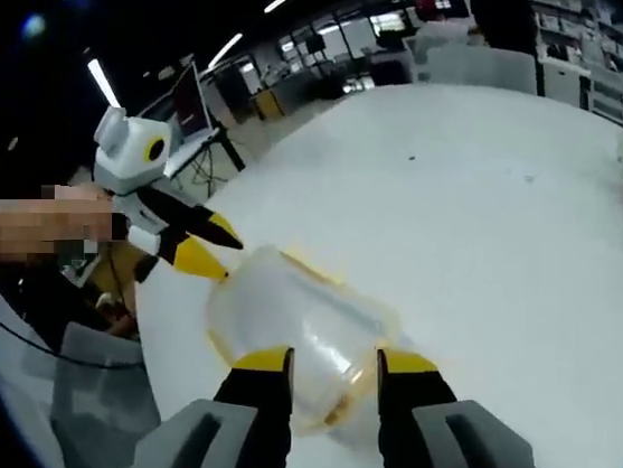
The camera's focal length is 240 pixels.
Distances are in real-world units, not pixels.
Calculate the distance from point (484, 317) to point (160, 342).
468 millimeters
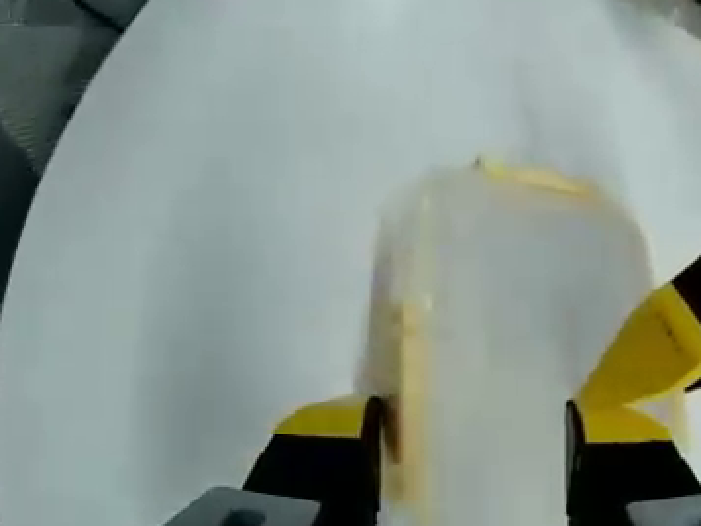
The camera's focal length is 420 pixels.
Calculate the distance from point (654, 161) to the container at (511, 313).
217 millimeters
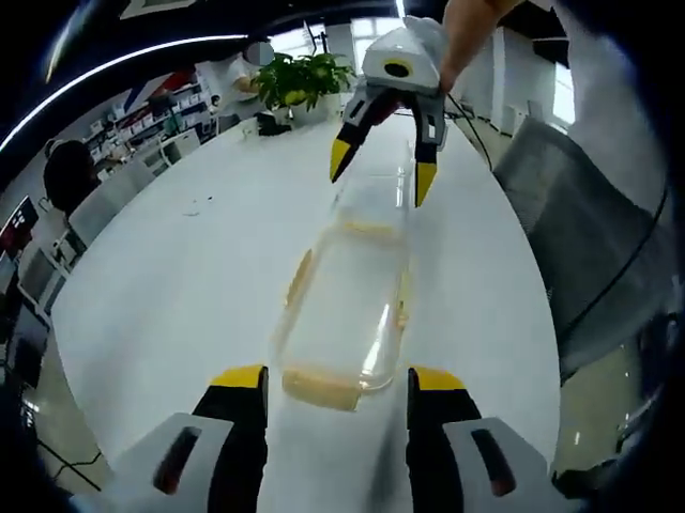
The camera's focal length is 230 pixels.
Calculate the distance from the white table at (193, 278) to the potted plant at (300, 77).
739 millimeters
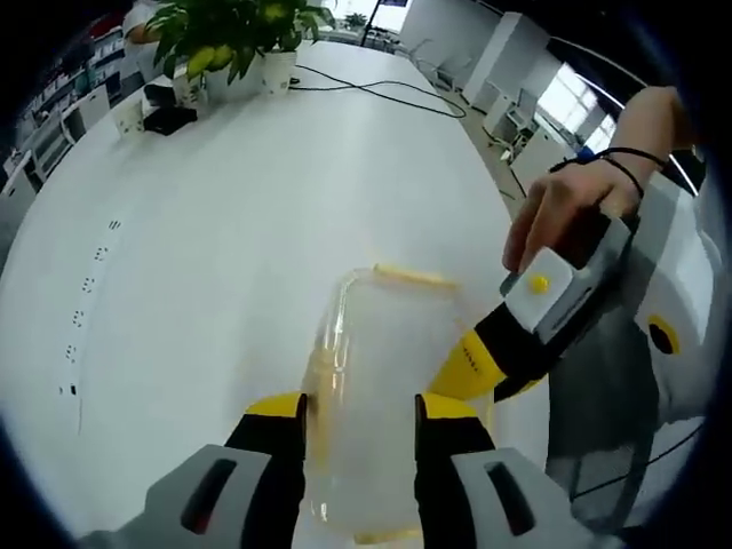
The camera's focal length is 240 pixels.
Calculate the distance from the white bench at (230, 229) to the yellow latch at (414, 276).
201 millimeters
